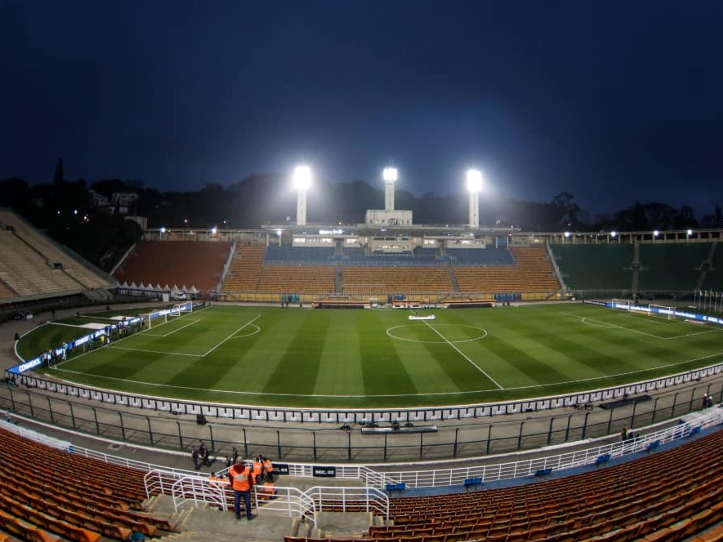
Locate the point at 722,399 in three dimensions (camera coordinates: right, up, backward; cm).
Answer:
(1771, -632, -2033)

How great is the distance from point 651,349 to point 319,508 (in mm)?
29169

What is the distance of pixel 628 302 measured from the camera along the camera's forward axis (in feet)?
166

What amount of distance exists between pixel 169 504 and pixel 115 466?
3893 mm

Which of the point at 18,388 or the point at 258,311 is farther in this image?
the point at 258,311

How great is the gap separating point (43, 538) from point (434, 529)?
618 cm

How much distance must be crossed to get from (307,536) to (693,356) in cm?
3034

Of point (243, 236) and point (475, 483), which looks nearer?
point (475, 483)

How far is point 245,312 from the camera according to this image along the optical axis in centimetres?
4714

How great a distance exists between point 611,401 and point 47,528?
72.1 ft

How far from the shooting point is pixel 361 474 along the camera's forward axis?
1524 centimetres

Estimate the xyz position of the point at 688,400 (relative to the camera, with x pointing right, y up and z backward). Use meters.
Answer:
(16.20, -6.44, -20.60)

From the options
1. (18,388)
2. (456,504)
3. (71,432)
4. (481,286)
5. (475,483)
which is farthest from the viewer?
(481,286)

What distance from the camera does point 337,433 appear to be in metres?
18.2

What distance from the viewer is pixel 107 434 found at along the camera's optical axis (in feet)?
58.8

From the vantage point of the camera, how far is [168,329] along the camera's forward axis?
3724 centimetres

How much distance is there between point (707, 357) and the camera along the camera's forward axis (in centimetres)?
2800

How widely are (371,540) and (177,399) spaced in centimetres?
1650

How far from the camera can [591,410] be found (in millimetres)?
19311

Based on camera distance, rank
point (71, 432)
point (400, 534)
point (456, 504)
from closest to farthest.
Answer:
point (400, 534), point (456, 504), point (71, 432)

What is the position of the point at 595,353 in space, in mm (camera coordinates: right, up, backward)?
(16245, -5734, -29025)

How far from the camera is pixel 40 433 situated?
17.5 metres

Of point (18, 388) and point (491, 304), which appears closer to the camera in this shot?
point (18, 388)
